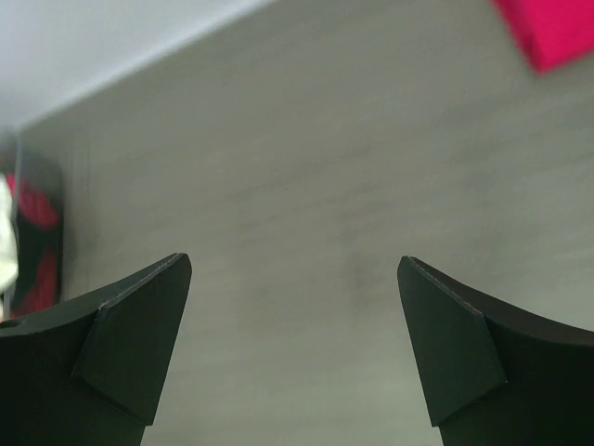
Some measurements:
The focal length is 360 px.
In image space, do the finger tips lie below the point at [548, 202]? yes
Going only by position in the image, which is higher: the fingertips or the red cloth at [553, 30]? the red cloth at [553, 30]
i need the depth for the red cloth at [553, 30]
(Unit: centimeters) 33.6 cm
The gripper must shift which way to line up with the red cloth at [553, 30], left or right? right
